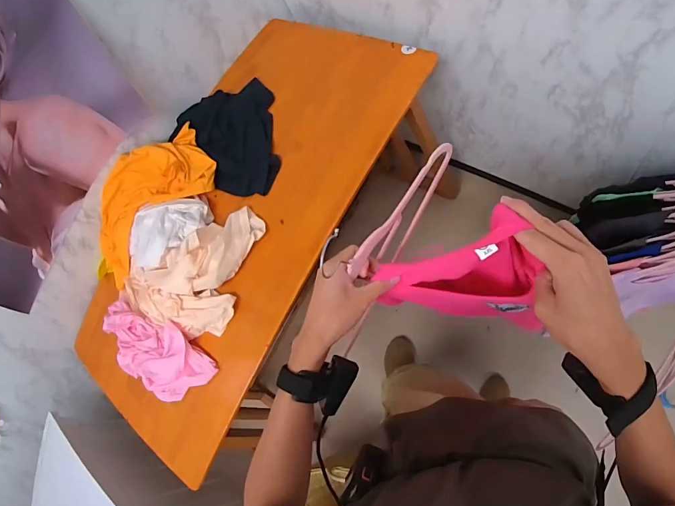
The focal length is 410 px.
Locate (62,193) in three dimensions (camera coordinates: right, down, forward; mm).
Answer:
(-682, -118, 827)

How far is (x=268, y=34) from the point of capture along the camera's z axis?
1067 mm

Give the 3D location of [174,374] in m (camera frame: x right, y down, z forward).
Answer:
(-0.358, 0.262, 0.810)

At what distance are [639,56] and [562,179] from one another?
2.161 feet

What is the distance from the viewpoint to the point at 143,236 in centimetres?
87.3

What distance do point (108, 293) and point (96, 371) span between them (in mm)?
217

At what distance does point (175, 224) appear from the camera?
2.856 feet

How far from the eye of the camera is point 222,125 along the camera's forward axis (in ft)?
3.227

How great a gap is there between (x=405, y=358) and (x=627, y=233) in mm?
916

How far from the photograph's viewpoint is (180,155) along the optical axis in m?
0.957

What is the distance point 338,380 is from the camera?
0.466 m

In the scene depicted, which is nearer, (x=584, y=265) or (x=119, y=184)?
(x=584, y=265)

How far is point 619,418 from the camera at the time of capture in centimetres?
24.9

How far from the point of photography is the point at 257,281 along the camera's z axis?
0.853m

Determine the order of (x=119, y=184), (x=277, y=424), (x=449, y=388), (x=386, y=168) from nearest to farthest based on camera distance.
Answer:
1. (x=277, y=424)
2. (x=449, y=388)
3. (x=119, y=184)
4. (x=386, y=168)

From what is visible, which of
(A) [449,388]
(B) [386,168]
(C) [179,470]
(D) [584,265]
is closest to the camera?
(D) [584,265]

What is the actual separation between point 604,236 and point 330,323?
23.02 inches

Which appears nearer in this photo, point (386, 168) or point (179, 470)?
point (179, 470)

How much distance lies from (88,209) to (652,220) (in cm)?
128.2

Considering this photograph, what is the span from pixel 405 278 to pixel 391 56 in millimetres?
683

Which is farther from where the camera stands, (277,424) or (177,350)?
(177,350)

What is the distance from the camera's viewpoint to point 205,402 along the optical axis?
81.5 cm

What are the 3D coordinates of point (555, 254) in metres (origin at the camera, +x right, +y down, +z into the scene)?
(0.158, 0.004, 0.269)
